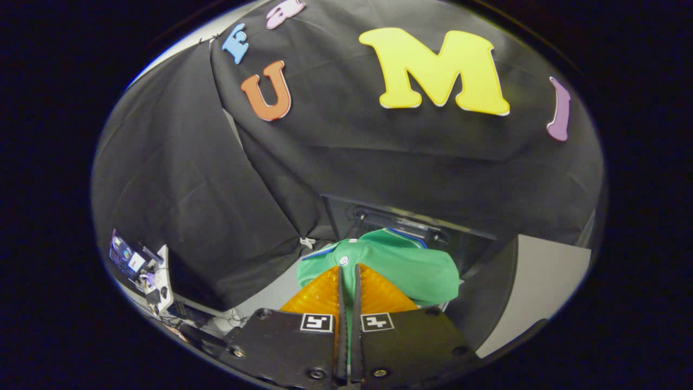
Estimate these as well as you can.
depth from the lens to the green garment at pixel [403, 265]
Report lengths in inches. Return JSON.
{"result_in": 5.2}

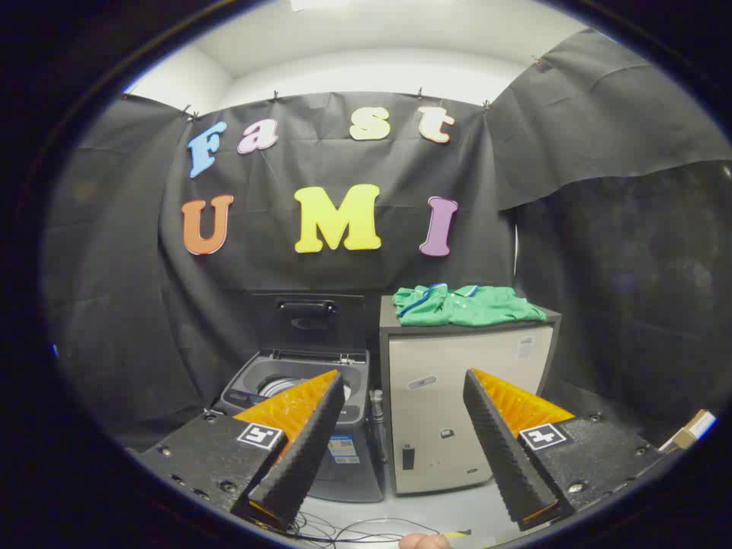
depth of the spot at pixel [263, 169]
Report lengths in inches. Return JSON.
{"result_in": 38.5}

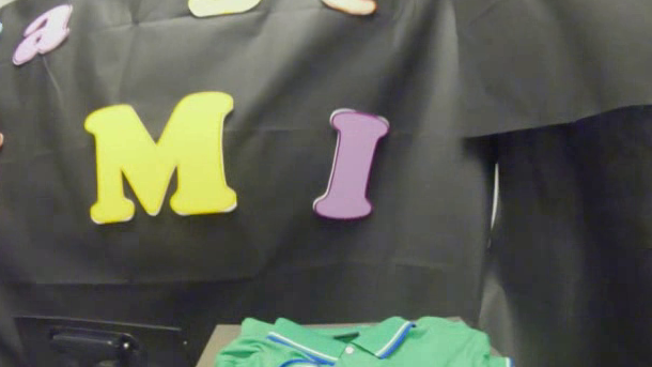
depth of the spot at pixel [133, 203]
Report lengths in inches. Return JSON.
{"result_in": 28.0}

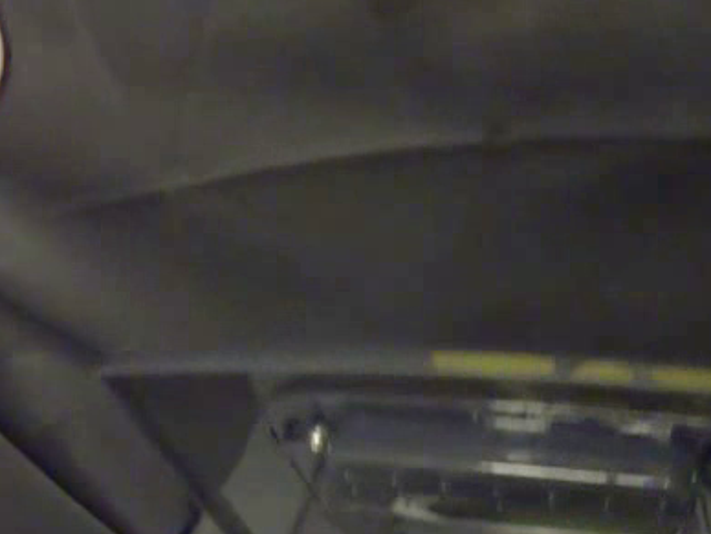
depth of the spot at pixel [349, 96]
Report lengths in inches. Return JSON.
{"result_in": 18.0}

